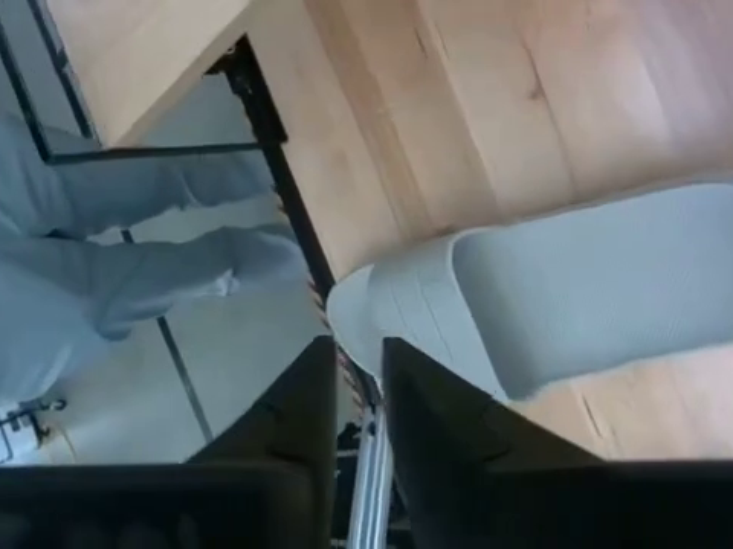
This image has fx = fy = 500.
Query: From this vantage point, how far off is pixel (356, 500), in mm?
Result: That's 368mm.
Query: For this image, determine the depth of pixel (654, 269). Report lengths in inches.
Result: It's about 8.9in away.
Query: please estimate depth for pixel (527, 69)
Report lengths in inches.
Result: 10.9in or so.
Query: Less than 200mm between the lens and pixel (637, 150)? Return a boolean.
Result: false
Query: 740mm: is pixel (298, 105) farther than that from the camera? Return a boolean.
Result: false
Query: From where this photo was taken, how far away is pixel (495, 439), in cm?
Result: Roughly 6.5cm from the viewpoint.
